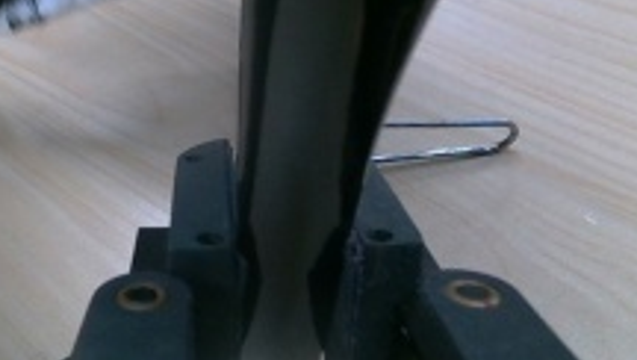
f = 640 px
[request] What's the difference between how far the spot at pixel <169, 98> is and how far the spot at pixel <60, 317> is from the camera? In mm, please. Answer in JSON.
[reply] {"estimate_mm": 52}
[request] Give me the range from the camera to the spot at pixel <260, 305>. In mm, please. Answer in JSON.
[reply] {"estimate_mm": 82}
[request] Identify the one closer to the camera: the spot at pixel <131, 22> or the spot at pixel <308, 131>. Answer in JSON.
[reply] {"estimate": "spot at pixel <308, 131>"}
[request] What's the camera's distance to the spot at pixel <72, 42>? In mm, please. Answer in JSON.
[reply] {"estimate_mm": 259}
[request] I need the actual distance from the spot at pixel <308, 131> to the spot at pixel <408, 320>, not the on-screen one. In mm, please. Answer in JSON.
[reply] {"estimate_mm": 28}
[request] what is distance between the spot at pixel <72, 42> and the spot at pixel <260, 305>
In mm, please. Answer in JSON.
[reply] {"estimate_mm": 215}
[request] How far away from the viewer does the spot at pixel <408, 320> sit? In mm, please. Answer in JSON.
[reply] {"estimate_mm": 78}
